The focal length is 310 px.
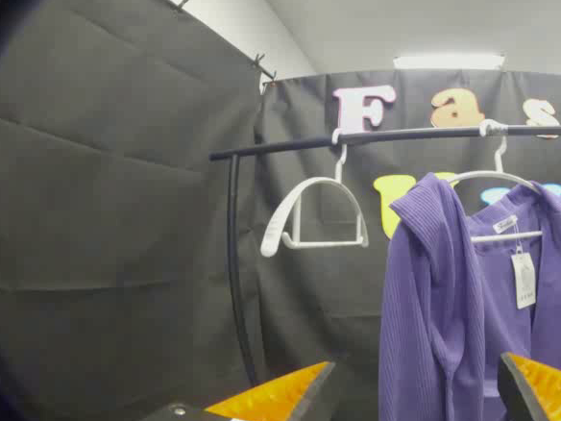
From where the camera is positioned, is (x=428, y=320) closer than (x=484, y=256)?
Yes

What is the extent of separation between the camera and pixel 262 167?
4.231ft

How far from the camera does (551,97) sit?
2.537 ft

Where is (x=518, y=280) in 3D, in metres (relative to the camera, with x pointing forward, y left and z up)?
(0.330, -0.328, -0.121)

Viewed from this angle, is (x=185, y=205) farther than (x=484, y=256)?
Yes

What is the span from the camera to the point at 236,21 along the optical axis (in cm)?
183.9

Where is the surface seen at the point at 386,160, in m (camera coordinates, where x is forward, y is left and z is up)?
(1.142, -0.411, 0.229)

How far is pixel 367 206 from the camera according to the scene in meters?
1.126

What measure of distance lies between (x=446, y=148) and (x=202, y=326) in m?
1.174

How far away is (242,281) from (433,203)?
918 millimetres

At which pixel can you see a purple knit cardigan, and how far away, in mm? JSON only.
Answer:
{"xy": [457, 319], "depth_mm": 269}

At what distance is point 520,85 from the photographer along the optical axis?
90.6cm

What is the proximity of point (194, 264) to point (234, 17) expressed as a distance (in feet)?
6.209

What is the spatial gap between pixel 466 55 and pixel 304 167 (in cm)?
227.8

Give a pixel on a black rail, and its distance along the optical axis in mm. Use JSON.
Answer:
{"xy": [457, 132], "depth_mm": 390}

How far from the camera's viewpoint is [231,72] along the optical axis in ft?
4.456

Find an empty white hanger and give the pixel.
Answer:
[306, 217]

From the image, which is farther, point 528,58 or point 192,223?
point 528,58

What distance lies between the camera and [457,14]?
5.471ft

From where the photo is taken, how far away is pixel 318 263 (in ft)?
3.473
